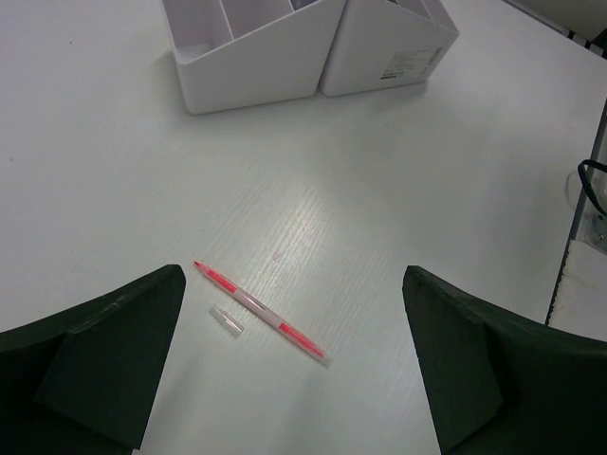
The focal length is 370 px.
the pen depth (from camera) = 31.6cm
